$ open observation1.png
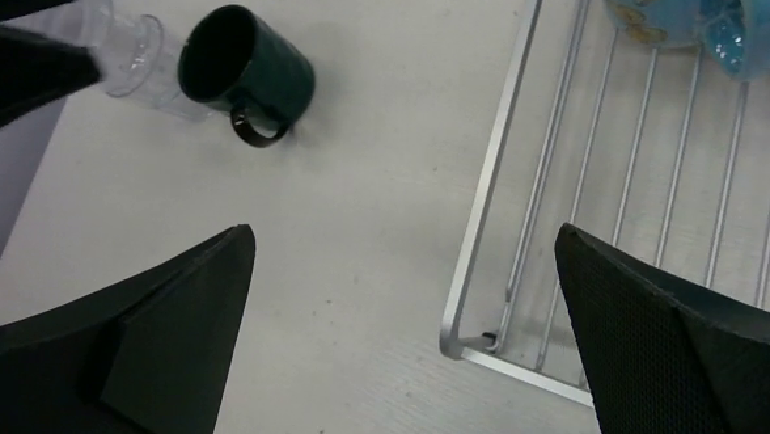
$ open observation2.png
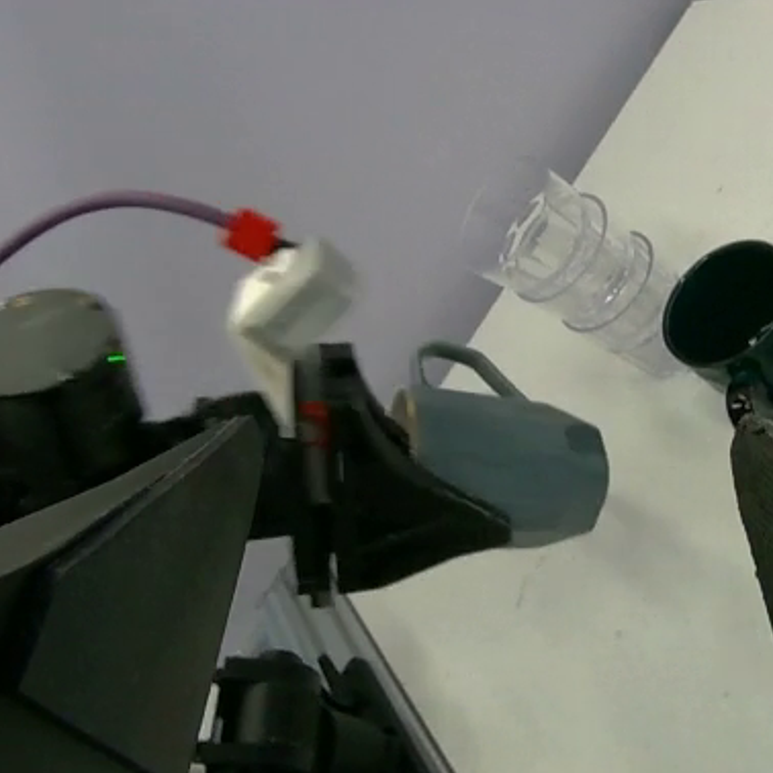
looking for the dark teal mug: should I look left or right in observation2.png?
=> right
